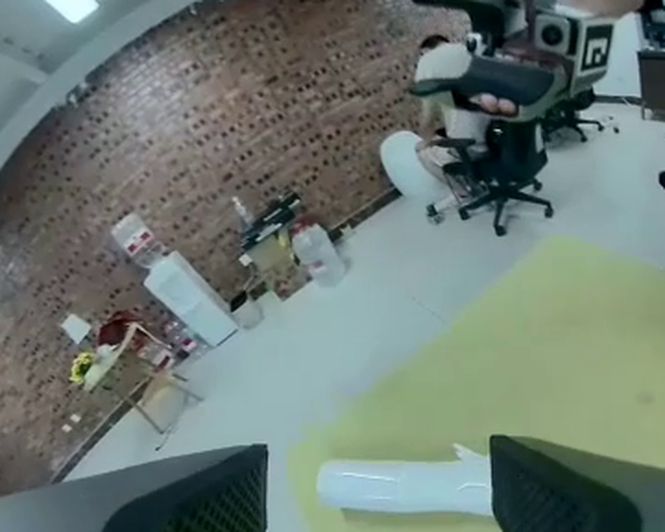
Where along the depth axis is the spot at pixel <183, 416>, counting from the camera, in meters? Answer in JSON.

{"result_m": 1.924}

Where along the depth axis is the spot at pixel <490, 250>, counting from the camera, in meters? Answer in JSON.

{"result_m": 1.683}

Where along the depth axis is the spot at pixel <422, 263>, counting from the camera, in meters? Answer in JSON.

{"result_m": 1.921}

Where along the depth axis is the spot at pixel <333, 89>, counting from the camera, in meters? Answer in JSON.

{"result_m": 2.476}

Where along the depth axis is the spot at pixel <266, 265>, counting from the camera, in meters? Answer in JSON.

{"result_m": 2.253}

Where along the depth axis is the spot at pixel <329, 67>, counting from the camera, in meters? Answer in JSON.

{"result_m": 2.402}

